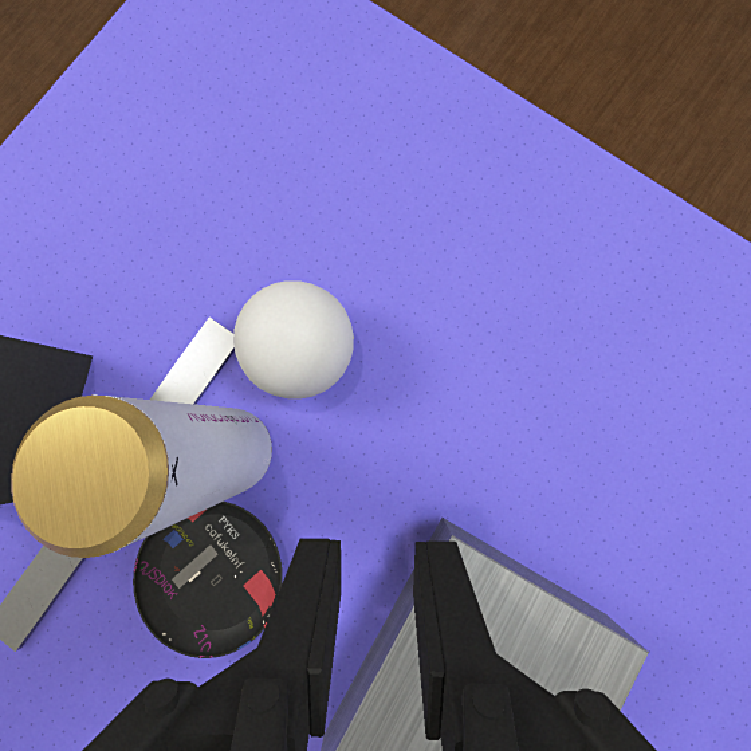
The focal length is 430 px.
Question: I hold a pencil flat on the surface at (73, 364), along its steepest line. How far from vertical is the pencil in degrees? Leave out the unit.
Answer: 0

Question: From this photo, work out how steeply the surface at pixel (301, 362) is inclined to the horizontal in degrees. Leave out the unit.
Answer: 36

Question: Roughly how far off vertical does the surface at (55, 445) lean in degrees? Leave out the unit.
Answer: 90

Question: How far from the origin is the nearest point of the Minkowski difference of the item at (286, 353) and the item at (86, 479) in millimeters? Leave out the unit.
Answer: 19

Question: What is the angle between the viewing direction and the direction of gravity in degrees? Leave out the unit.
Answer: 7

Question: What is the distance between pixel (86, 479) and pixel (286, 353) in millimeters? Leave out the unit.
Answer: 99

